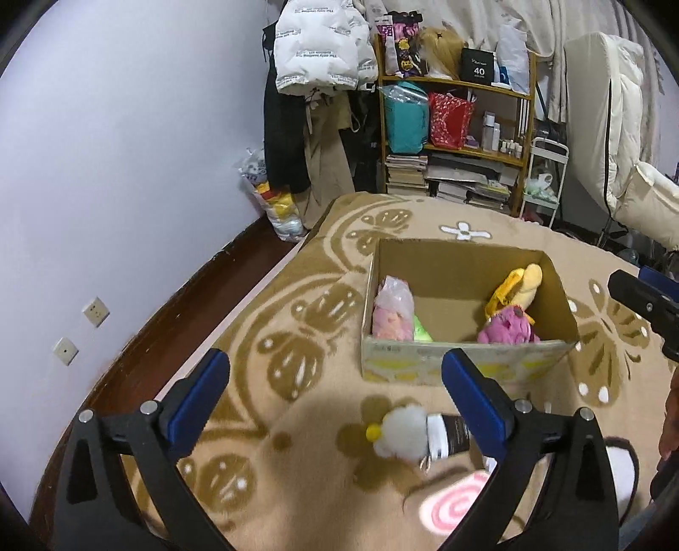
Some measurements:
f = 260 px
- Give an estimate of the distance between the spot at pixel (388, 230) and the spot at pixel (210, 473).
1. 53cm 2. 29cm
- 1
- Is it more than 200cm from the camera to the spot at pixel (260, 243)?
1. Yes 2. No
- 2
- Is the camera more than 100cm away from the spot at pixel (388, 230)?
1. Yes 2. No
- 2
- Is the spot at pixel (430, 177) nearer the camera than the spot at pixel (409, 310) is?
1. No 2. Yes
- 1
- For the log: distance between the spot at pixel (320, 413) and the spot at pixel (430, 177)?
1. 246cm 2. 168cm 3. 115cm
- 3
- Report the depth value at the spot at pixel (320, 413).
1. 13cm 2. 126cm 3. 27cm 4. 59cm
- 3
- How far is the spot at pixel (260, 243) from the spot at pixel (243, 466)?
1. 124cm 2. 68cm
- 1
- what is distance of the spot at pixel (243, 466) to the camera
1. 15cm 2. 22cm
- 2
